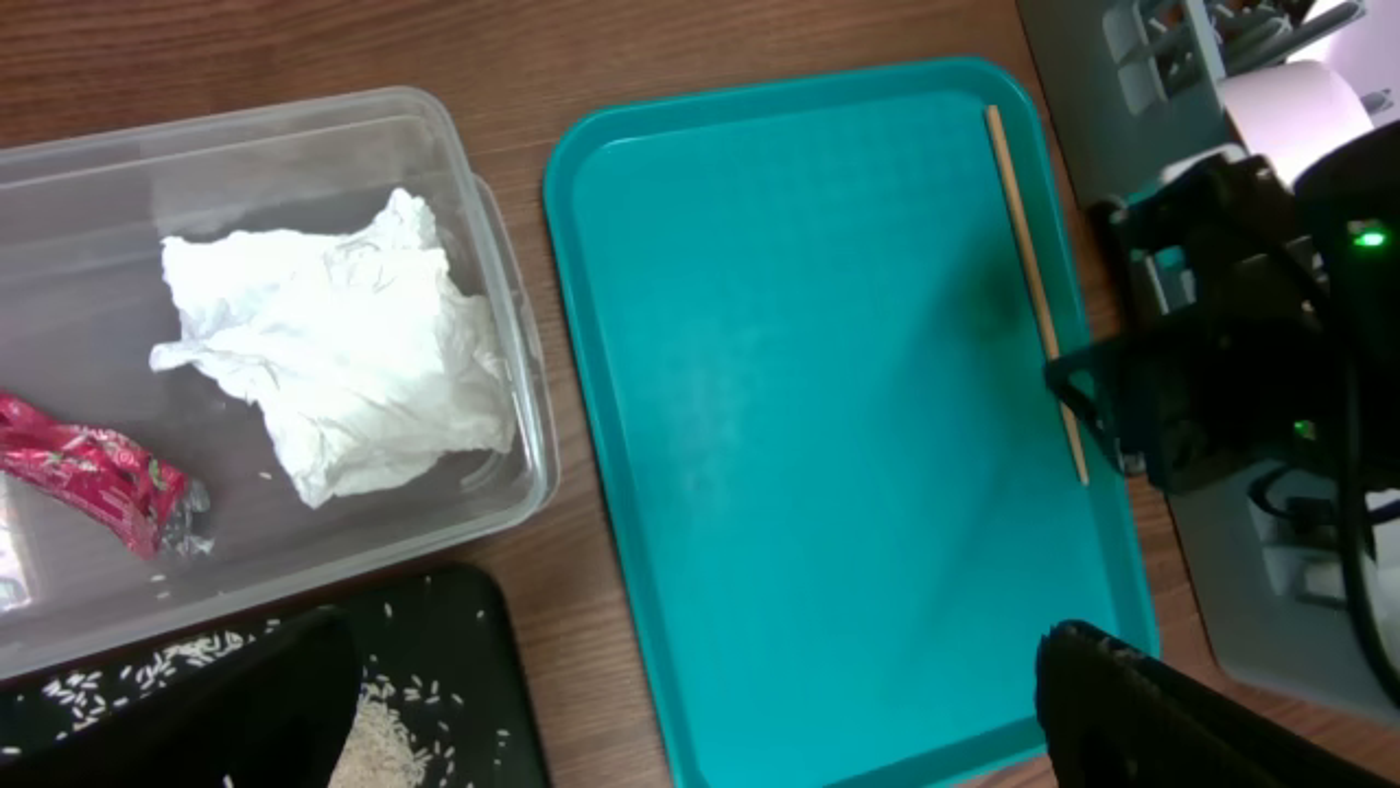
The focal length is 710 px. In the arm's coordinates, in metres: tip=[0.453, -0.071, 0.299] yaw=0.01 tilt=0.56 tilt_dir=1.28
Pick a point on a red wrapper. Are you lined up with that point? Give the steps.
Red wrapper: pixel (84, 462)
Going straight down, the gripper lands at: (599, 498)
Error right in the picture: about -0.237 m
Error up in the picture: about 0.018 m
Picture right, in the arm's axes = (cos(yaw), sin(yaw)) = (cos(0.01), sin(0.01)) = (1.000, 0.010)
Picture up, in the arm's axes = (-sin(yaw), cos(yaw)) = (-0.010, 1.000)
Move = error right * picture right + error up * picture up = -0.237 * (1.000, 0.010) + 0.018 * (-0.010, 1.000) = (-0.237, 0.016) m
New position = tip + move = (0.453, -0.071) + (-0.237, 0.016) = (0.216, -0.055) m
Distance to move = sqrt((-0.237)^2 + 0.016^2) = 0.238 m
Lined up (within 0.02 m)? 0.238 >= 0.02, so no
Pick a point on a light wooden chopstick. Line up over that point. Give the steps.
Light wooden chopstick: pixel (994, 112)
Going straight down, the gripper lands at: (599, 498)
Error right in the picture: about 0.238 m
Error up in the picture: about 0.240 m
Picture right, in the arm's axes = (cos(yaw), sin(yaw)) = (cos(0.01), sin(0.01)) = (1.000, 0.010)
Picture up, in the arm's axes = (-sin(yaw), cos(yaw)) = (-0.010, 1.000)
Move = error right * picture right + error up * picture up = 0.238 * (1.000, 0.010) + 0.240 * (-0.010, 1.000) = (0.236, 0.242) m
New position = tip + move = (0.453, -0.071) + (0.236, 0.242) = (0.689, 0.171) m
Distance to move = sqrt(0.236^2 + 0.242^2) = 0.338 m
Lined up to begin with (within 0.02 m)? 0.338 >= 0.02, so no
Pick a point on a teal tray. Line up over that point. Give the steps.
Teal tray: pixel (862, 528)
Going straight down, the gripper lands at: (599, 498)
Error right in the picture: about 0.152 m
Error up in the picture: about -0.017 m
Picture right, in the arm's axes = (cos(yaw), sin(yaw)) = (cos(0.01), sin(0.01)) = (1.000, 0.010)
Picture up, in the arm's axes = (-sin(yaw), cos(yaw)) = (-0.010, 1.000)
Move = error right * picture right + error up * picture up = 0.152 * (1.000, 0.010) + (-0.017) * (-0.010, 1.000) = (0.152, -0.015) m
New position = tip + move = (0.453, -0.071) + (0.152, -0.015) = (0.605, -0.086) m
Distance to move = sqrt(0.152^2 + (-0.015)^2) = 0.153 m
Lined up to begin with (within 0.02 m)? 0.153 >= 0.02, so no
